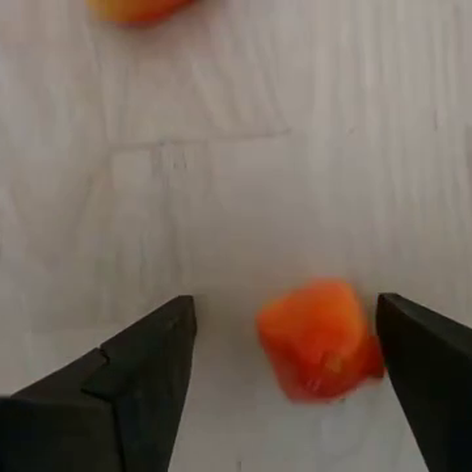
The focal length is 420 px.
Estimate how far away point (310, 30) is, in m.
0.107
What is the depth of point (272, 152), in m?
0.106
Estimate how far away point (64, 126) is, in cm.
10.5
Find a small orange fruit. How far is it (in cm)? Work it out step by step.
Pixel: (317, 341)
Edge pixels: (295, 292), (343, 394)
Apparent size = √((343 - 295)² + (394 - 292)²) = 113 px
Actual size ≈ 2.5 cm
Distance from the camera = focal length · actual size / apparent size = 420 · 2.5 / 113 = 9.3 cm
